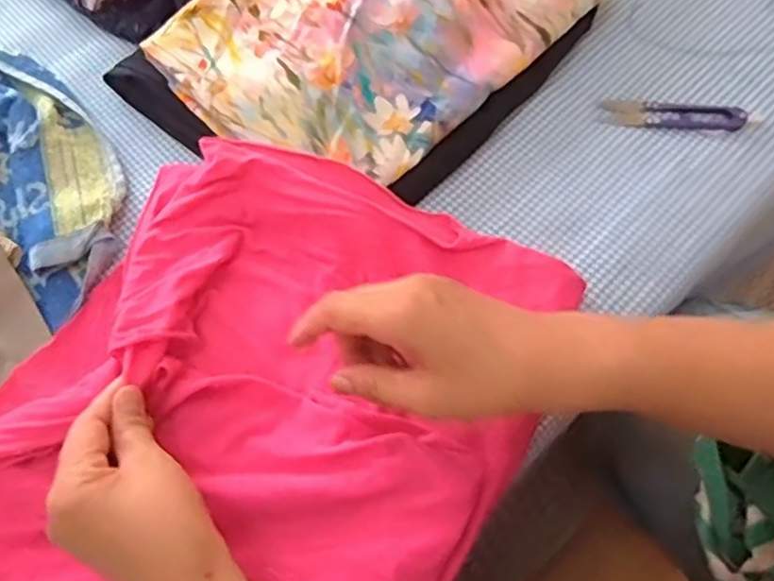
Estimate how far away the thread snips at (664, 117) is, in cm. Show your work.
Edges: (601, 110), (748, 119)
Real span: about 11.0 cm
Span in the image = sqrt((748 - 601)^2 + (119 - 110)^2) = 147 px
Focal length: about 660 px
Distance = focal length * real span / span in the image = 660 * 11.0 / 147 = 49.4 cm
